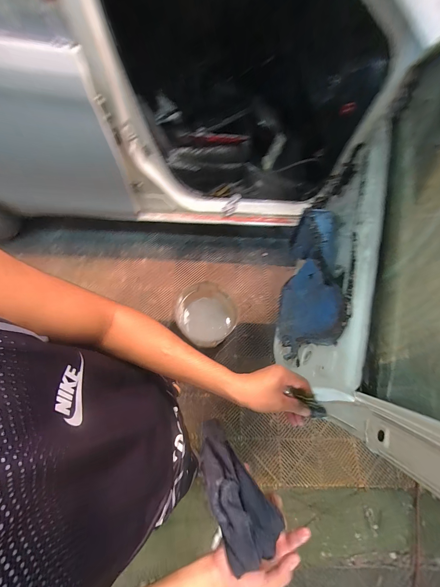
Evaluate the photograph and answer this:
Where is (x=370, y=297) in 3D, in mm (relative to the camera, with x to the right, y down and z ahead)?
(322, 7, 517)

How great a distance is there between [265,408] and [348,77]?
110.4cm

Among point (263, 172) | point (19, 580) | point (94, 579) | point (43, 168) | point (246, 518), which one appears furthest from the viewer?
point (263, 172)

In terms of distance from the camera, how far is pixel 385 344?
438mm

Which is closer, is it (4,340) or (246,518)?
(4,340)

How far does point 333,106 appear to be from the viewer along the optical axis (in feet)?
3.146

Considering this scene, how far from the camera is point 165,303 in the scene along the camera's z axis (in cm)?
147.5

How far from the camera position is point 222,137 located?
1126 millimetres

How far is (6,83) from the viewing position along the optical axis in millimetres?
674

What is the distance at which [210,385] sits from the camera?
0.386 m

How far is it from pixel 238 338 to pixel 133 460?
43.44 inches

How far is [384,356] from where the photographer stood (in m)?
0.431

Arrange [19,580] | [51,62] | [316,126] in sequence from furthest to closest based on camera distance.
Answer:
[316,126] → [51,62] → [19,580]

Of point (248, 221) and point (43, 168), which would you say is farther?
point (248, 221)

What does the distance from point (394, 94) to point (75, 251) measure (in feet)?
5.457

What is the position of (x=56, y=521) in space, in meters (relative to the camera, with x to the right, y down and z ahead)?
(-0.150, 0.209, 0.222)

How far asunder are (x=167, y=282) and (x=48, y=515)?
1286mm

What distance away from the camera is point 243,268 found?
1568mm

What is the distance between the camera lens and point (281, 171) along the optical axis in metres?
1.268

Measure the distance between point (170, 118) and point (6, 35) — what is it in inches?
24.07

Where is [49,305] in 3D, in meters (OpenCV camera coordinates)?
(-0.187, 0.013, 0.265)

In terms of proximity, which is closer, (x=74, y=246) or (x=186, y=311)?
(x=186, y=311)

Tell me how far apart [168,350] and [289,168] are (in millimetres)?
1204
